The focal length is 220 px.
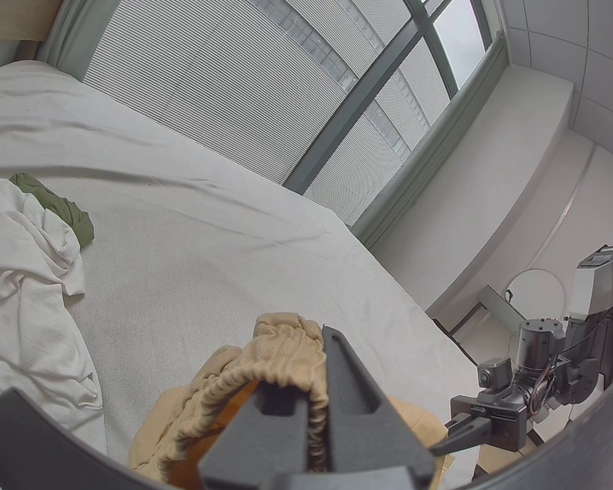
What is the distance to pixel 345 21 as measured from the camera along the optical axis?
0.885m

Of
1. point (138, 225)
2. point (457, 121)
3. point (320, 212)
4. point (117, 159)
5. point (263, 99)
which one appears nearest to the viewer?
point (138, 225)

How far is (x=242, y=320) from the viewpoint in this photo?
1.132 feet

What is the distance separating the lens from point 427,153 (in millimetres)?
1596

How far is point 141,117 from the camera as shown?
679 mm

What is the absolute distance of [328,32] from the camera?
2.974 ft

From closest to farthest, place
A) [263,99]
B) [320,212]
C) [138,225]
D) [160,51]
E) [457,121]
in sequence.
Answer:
[138,225], [160,51], [263,99], [320,212], [457,121]

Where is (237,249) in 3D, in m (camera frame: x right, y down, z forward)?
(-0.154, 0.012, 0.481)

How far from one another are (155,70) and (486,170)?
2.457 metres

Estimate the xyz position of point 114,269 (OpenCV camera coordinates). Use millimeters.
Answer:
(-264, 42, 245)

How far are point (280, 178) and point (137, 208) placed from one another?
1.162 metres

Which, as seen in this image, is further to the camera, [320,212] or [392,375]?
[320,212]

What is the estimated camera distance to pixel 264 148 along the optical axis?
124.1 centimetres

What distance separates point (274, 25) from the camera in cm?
78.3

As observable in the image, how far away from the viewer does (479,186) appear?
1553mm

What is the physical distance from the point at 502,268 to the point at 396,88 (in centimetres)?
211.0

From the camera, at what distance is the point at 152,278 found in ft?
0.935

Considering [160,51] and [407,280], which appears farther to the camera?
[407,280]

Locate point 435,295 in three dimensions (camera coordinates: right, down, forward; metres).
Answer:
(1.097, 0.456, 1.713)

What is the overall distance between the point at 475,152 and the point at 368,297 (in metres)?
1.885

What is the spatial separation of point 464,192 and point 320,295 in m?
1.827

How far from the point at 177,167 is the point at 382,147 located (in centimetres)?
147.1
